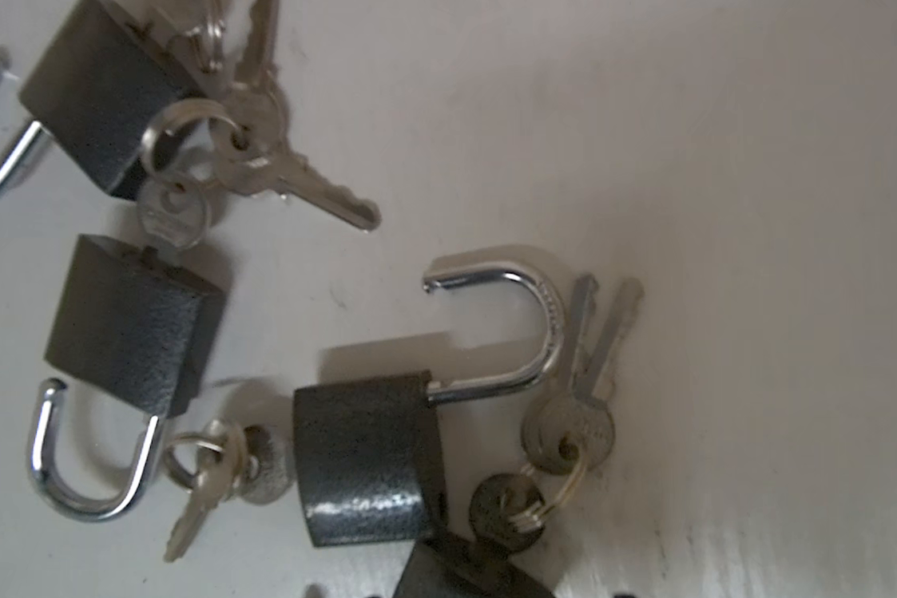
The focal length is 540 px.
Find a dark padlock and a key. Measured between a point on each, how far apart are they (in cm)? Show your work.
Dark padlock: at (138, 311), depth: about 11.4 cm
Key: at (569, 425), depth: about 11.2 cm
Gap across the image: about 9.4 cm
Depth gap = 11.4 - 11.2 = 0.2 cm
Straight-line distance = sqrt(gap across the image^2 + depth gap^2) = sqrt(9.4^2 + 0.2^2) = 9.4 cm
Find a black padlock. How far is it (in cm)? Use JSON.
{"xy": [101, 82], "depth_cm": 11.0}
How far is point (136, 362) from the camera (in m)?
0.115
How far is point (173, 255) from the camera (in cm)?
11.9
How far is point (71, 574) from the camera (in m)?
0.133
